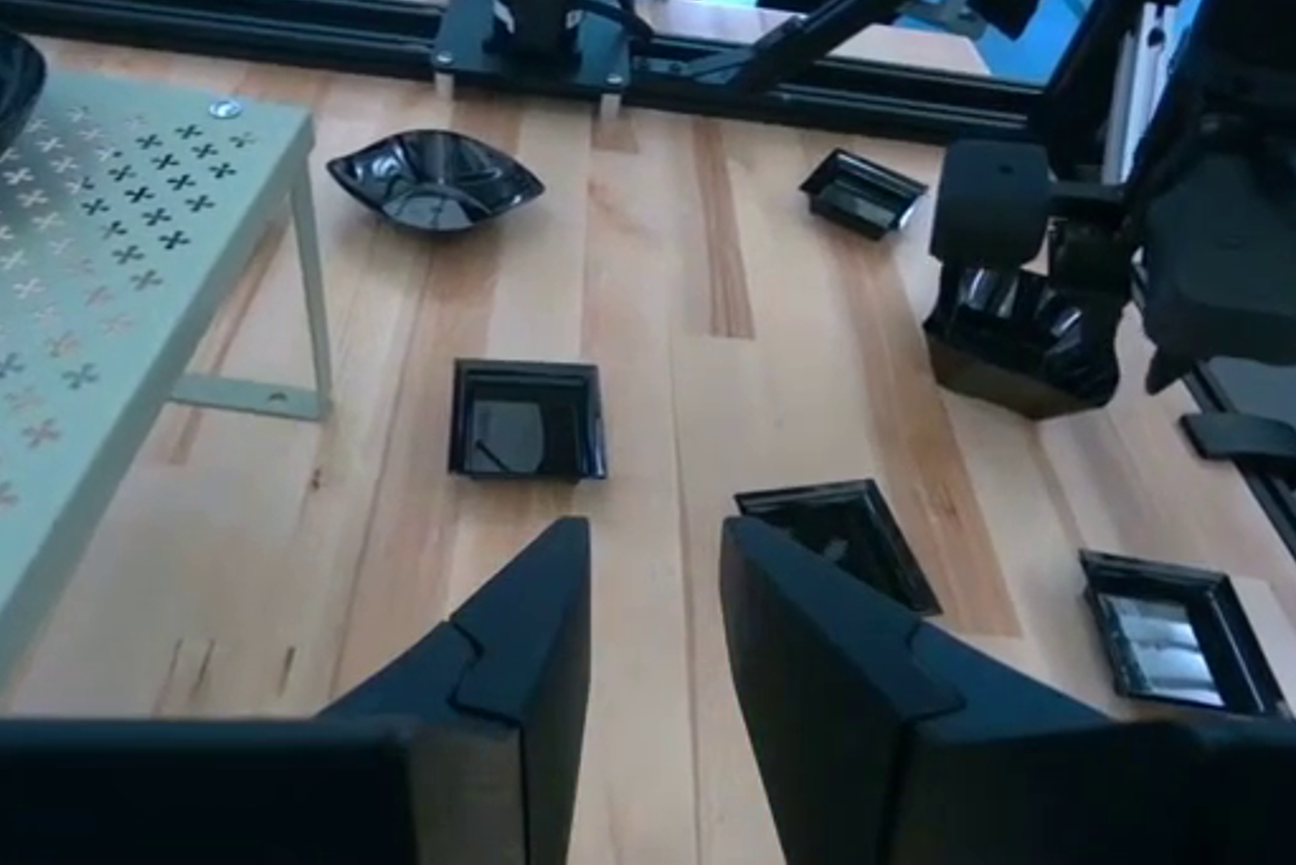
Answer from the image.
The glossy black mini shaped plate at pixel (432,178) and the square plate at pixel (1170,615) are 38.8 cm apart.
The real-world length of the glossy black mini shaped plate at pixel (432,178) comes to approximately 10.4 cm.
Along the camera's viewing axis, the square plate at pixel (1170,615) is 32.3 cm out.
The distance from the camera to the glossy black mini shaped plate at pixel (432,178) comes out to 42.9 cm.
